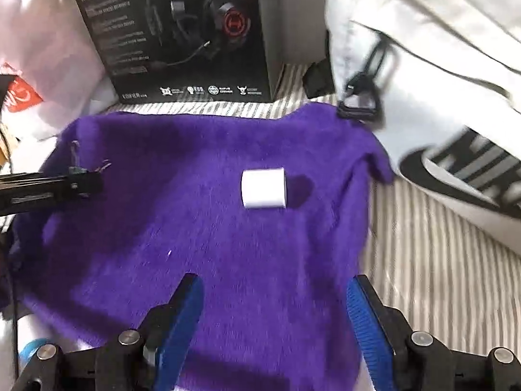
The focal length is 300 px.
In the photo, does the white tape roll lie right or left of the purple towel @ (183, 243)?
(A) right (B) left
(A) right
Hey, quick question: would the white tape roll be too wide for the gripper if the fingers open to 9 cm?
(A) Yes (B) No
(B) No
